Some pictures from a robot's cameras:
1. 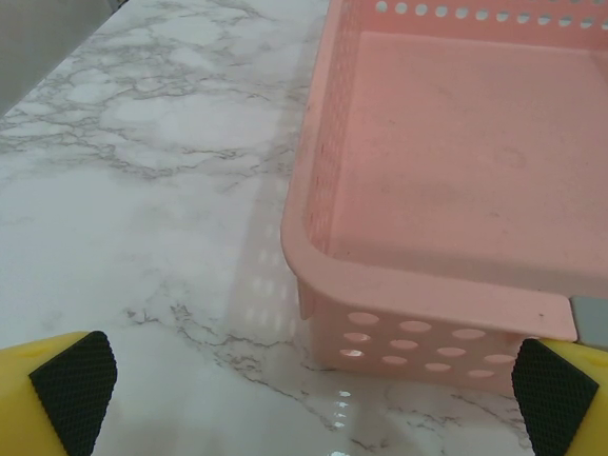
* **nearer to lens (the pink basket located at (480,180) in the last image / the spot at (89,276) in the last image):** spot at (89,276) in the last image
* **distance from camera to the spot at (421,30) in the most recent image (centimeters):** 31.0
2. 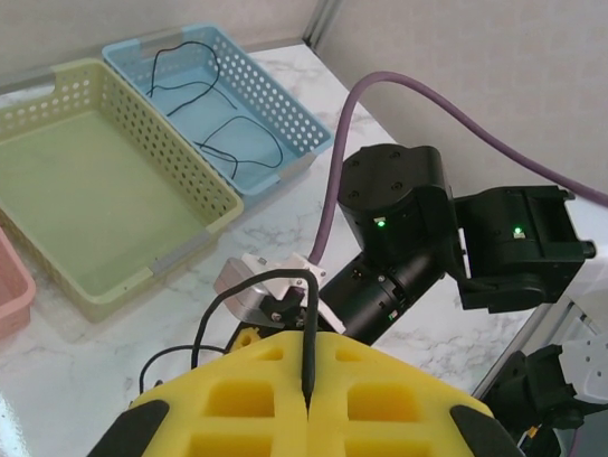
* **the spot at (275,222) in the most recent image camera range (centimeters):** 64.2
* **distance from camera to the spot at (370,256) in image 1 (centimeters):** 19.0
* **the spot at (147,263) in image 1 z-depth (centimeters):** 19.2
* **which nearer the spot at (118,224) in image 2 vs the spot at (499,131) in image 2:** spot at (118,224) in image 2
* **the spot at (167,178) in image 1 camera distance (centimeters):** 22.6
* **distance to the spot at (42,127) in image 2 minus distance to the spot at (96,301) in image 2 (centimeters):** 16.4
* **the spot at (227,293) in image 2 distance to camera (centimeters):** 26.3
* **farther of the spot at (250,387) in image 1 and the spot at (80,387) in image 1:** spot at (250,387) in image 1
